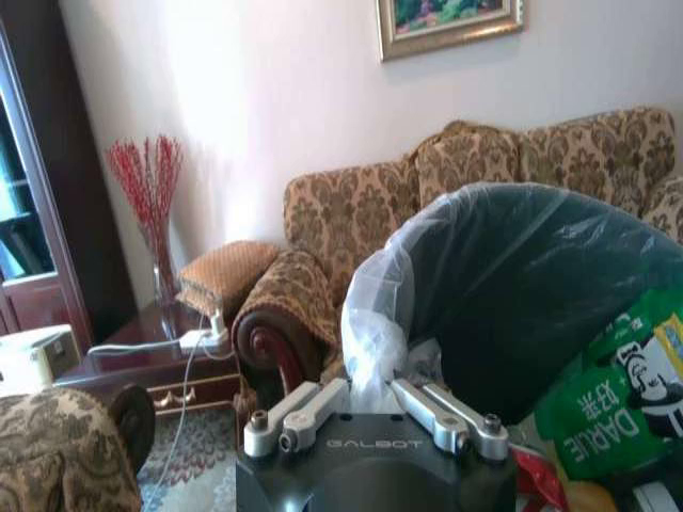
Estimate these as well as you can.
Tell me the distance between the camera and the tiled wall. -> Not in view
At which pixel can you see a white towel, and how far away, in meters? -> White towel not found
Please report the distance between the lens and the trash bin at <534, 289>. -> 0.27 m
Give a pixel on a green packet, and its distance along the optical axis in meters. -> <619, 395>, 0.23 m
